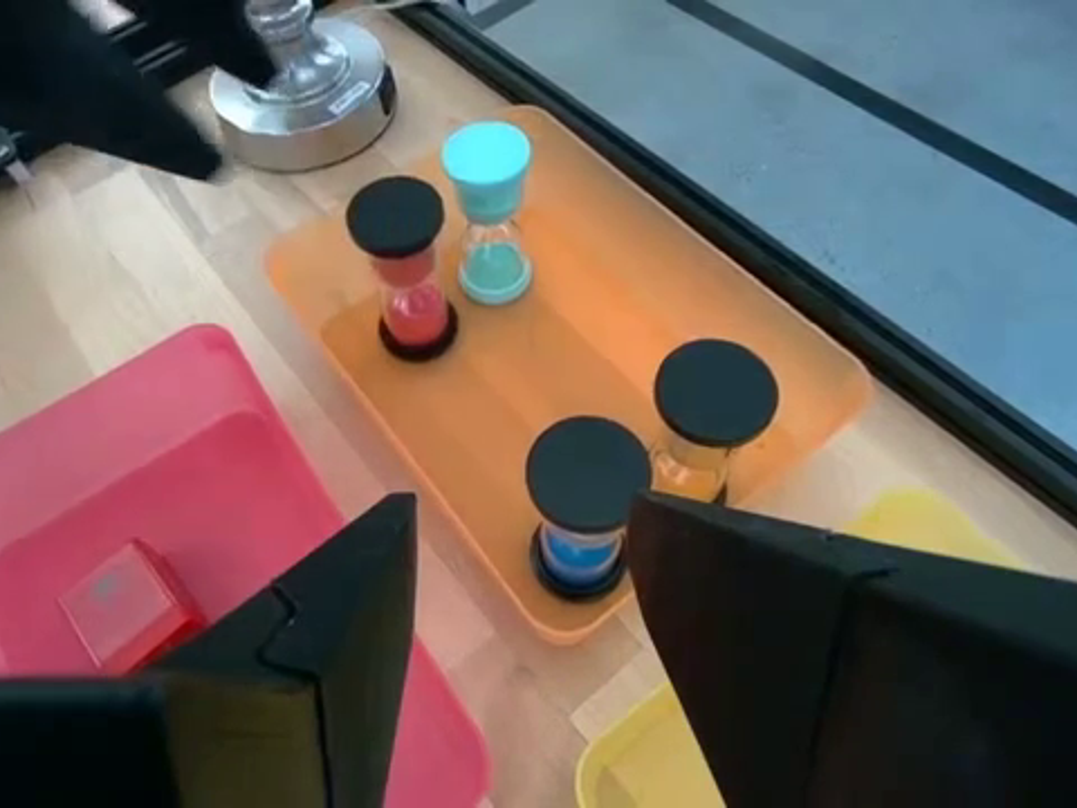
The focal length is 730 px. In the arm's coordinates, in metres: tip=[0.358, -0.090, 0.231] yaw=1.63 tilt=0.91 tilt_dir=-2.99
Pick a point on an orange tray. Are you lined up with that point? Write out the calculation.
Orange tray: at (737, 292)
Going straight down, the gripper lands at: (555, 735)
Error right in the image ~ 0.118 m
Error up in the image ~ 0.233 m
Image right, in the arm's axes = (cos(yaw), sin(yaw)) = (cos(1.63), sin(1.63)) = (-0.059, 0.998)
Image up, in the arm's axes = (-sin(yaw), cos(yaw)) = (-0.998, -0.059)
Move = error right * image right + error up * image up = 0.118 * (-0.059, 0.998) + 0.233 * (-0.998, -0.059) = (-0.239, 0.104) m
New position = tip + move = (0.358, -0.090) + (-0.239, 0.104) = (0.119, 0.014) m
Distance to move = sqrt((-0.239)**2 + 0.104**2) = 0.261 m
Lined up (within 0.02 m)? 0.261 >= 0.02, so no
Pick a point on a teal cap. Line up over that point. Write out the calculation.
Teal cap: at (485, 162)
Going straight down, the gripper lands at: (555, 735)
Error right in the image ~ -0.018 m
Error up in the image ~ 0.248 m
Image right, in the arm's axes = (cos(yaw), sin(yaw)) = (cos(1.63), sin(1.63)) = (-0.059, 0.998)
Image up, in the arm's axes = (-sin(yaw), cos(yaw)) = (-0.998, -0.059)
Move = error right * image right + error up * image up = -0.018 * (-0.059, 0.998) + 0.248 * (-0.998, -0.059) = (-0.246, -0.033) m
New position = tip + move = (0.358, -0.090) + (-0.246, -0.033) = (0.112, -0.123) m
Distance to move = sqrt((-0.246)**2 + (-0.033)**2) = 0.248 m
Lined up already (within 0.02 m)? 0.248 >= 0.02, so no
